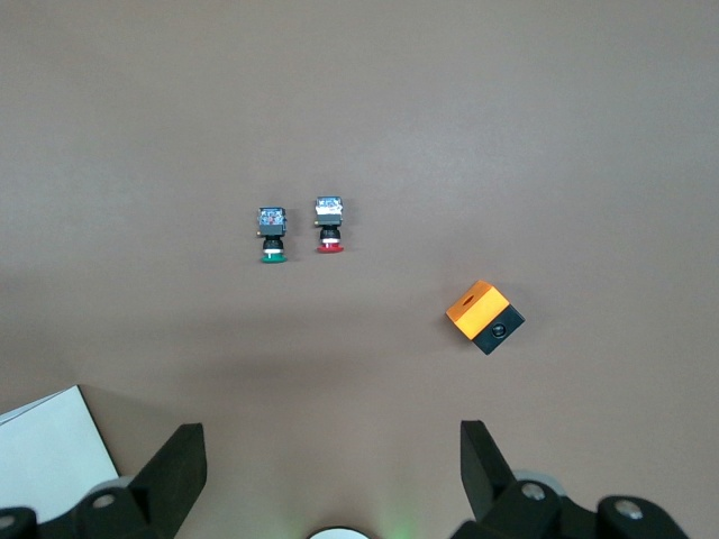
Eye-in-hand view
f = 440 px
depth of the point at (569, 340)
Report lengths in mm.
~656 millimetres
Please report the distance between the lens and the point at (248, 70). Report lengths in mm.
~621 millimetres
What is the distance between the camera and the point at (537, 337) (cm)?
~65.7 centimetres
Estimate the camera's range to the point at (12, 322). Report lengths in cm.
~67.4 centimetres
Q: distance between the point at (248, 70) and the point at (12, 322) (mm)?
~536 millimetres
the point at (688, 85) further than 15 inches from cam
Yep
